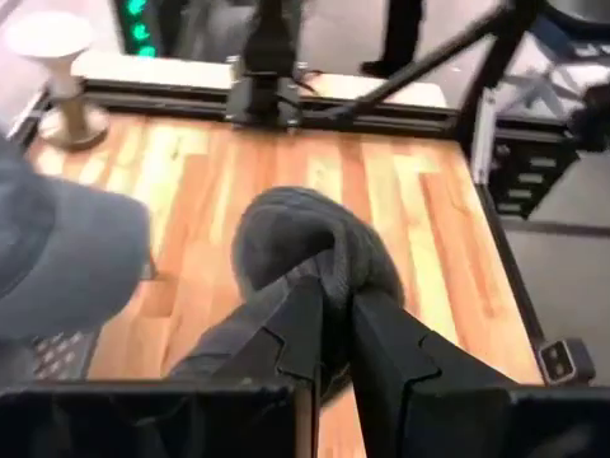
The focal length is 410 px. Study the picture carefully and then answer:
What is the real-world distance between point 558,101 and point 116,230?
251.6cm

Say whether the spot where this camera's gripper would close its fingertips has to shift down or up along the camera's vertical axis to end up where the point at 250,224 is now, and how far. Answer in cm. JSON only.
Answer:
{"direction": "up", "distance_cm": 2.1}

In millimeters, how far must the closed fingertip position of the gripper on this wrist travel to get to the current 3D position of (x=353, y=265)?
13

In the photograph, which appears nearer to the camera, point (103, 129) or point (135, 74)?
point (103, 129)

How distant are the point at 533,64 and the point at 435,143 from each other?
2.117 m

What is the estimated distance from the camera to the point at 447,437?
0.047 m

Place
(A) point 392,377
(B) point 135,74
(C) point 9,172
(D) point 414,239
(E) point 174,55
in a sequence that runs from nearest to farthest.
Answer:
(A) point 392,377
(C) point 9,172
(D) point 414,239
(B) point 135,74
(E) point 174,55

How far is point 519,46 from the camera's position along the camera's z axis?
620 mm

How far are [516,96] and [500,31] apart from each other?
1.961m

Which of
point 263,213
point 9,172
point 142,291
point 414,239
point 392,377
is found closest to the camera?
point 392,377

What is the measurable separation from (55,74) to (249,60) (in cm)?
27.8

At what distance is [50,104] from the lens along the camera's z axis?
2.255ft

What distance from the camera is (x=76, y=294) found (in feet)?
1.053

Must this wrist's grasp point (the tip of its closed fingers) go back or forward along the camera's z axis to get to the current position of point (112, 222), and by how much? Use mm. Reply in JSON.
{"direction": "forward", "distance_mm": 238}

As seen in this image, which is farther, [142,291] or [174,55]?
[174,55]

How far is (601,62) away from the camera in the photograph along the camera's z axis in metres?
2.060

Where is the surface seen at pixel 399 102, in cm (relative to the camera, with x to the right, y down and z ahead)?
(18.0, -24.1, 79.2)

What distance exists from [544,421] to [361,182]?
0.650 meters

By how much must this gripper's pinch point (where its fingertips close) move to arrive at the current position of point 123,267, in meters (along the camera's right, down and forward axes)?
(-0.158, 0.012, 0.227)

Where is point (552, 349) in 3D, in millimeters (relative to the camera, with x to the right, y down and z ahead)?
(291, 141, 486)

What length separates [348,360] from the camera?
93 millimetres

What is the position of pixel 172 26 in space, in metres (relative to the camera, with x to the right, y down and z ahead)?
(-0.672, -1.022, 2.057)

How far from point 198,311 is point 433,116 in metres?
0.564

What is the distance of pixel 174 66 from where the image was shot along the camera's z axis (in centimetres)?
80.8

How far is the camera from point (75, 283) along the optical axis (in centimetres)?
32.0

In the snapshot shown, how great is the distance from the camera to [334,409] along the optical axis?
0.449m

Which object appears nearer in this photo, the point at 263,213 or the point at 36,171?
the point at 263,213
